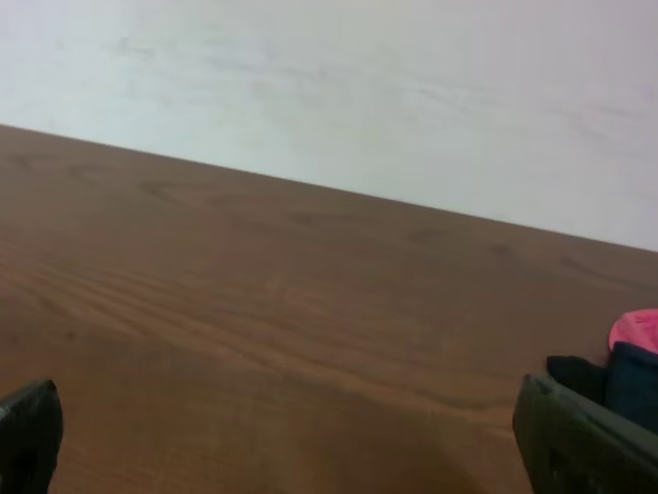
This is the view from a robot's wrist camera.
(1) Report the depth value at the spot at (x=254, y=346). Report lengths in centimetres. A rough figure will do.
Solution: That's 35 cm.
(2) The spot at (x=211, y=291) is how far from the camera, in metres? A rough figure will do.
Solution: Around 0.39 m.
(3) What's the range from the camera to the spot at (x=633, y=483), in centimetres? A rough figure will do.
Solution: 7 cm or so.
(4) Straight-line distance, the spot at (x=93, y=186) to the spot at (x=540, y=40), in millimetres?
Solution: Around 522 mm.
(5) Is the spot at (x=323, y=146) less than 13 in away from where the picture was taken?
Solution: No.
